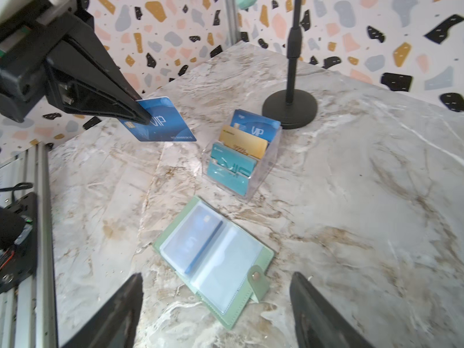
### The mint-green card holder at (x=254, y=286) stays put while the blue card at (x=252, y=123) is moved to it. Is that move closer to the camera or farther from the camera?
closer

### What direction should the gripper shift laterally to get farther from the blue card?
left

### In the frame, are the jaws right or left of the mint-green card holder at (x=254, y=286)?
left

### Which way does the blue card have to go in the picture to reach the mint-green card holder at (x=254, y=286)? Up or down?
down

